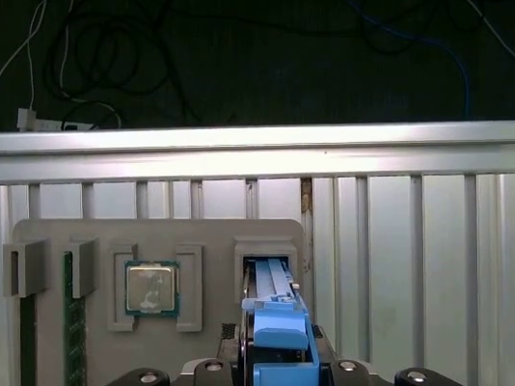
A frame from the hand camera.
foreground pick, the memory stick vs the disk:
disk
distance from camera to the square processor chip (inches):
10.0
width across the square processor chip (inches):
1.4
the grey moulded tray z distance from camera (inches):
10.5
